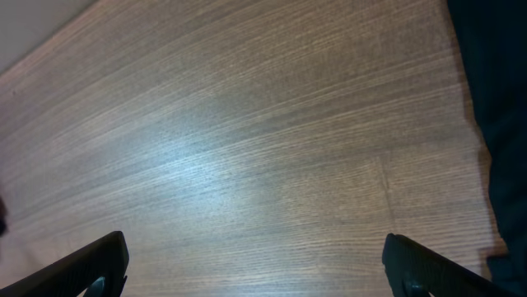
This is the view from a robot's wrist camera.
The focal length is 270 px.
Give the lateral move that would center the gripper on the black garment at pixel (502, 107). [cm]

From here, 17.7 centimeters to the right.

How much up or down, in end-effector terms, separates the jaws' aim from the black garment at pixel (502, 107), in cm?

Roughly 1.7 centimeters up.

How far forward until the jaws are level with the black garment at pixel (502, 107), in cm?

Looks like 11.9 centimeters.

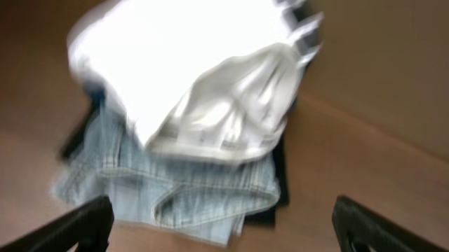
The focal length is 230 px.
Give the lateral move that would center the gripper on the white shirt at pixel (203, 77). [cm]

From here, 1.9 centimeters to the left.

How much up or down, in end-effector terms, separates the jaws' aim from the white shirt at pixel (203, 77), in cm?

Roughly 2.2 centimeters up.

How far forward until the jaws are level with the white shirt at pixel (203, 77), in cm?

Looks like 13.3 centimeters.

